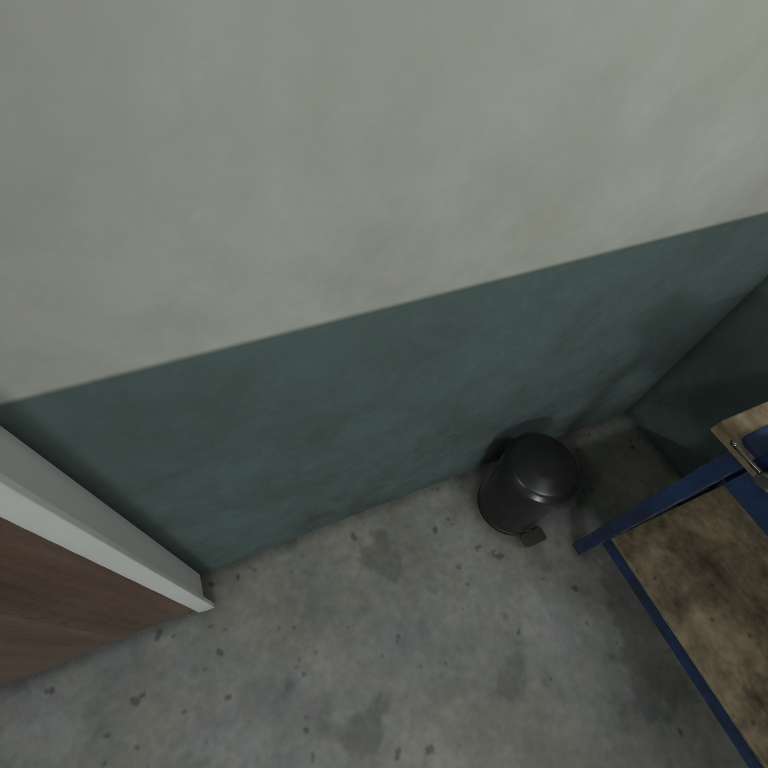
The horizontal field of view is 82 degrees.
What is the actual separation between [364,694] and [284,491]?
0.698m

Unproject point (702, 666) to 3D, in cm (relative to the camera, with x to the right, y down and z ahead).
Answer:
(89.6, 79.5, 123.3)

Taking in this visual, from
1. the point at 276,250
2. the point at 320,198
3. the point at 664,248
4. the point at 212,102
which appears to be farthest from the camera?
the point at 664,248

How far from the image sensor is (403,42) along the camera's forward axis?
1.429 ft

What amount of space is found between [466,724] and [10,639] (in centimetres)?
122.9

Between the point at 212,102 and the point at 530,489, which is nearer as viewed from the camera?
the point at 212,102

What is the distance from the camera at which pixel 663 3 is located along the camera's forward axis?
0.510 metres

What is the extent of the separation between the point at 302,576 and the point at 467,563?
1.922 ft

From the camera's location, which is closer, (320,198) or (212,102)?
(212,102)

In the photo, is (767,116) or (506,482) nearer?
(767,116)

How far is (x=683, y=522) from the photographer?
4.815 feet

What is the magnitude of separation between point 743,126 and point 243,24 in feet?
2.701

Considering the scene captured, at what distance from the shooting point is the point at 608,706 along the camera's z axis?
136.9 cm

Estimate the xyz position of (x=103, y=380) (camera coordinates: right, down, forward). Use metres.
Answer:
(-0.406, -0.005, 0.634)

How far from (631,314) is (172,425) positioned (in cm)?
114.3

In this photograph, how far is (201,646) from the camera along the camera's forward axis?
1.376 m

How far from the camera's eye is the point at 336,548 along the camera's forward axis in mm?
1572

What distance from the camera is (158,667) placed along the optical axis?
1.337 metres

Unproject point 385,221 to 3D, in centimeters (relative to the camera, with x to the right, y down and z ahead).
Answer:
(0.2, -22.4, 60.4)

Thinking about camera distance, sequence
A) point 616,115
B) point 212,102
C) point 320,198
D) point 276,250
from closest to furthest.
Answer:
point 212,102
point 320,198
point 276,250
point 616,115

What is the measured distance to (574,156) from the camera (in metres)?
0.645

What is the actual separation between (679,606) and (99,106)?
173.1cm

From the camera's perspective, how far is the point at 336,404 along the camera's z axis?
0.946 m
